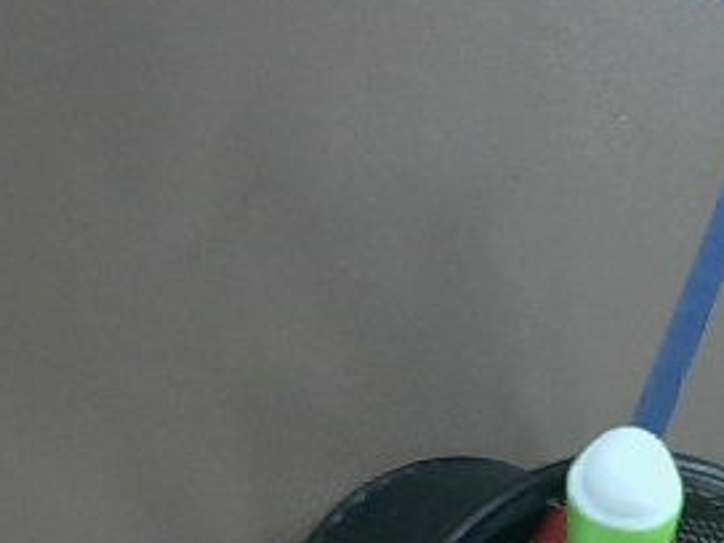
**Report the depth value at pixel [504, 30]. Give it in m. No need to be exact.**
0.30m

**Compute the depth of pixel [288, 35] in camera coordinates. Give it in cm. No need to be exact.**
28cm

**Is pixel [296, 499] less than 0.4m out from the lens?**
Yes

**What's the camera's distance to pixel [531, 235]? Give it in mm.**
298mm

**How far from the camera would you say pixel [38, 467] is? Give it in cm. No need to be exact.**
26cm

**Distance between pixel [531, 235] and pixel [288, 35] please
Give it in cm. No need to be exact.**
7cm

